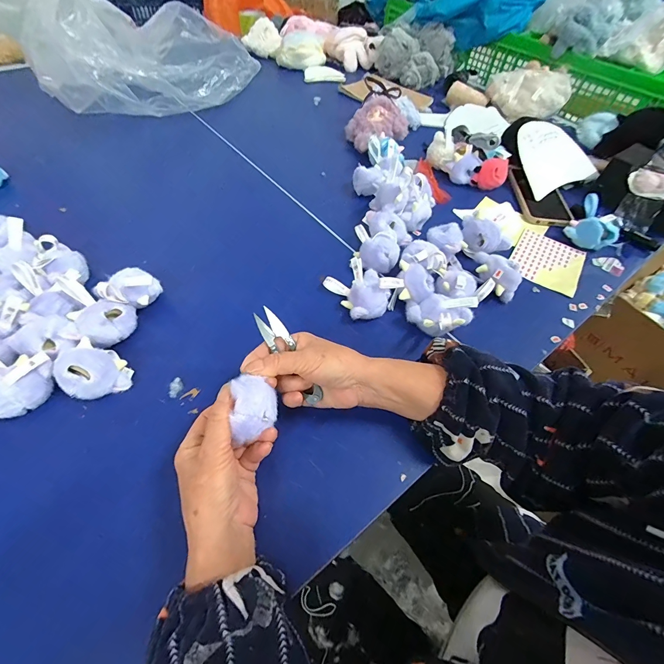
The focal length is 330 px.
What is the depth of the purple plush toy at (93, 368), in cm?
34.7
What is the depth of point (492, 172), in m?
0.599
